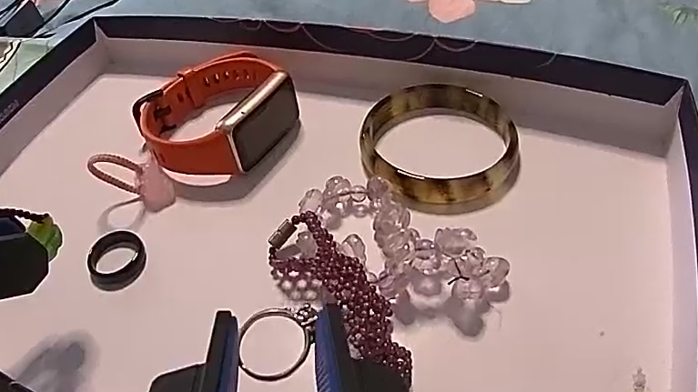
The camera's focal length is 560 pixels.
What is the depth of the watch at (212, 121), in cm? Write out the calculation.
Real span ≈ 6.3 cm
Edges: (147, 145), (294, 92)
Span in pixels = √((294 - 147)² + (145 - 92)²) = 156 px
Depth = focal length × real span / span in pixels = 560 × 6.3 / 156 = 22.6 cm
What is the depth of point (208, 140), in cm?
20.7
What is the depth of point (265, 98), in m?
0.217
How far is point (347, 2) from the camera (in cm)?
43.9
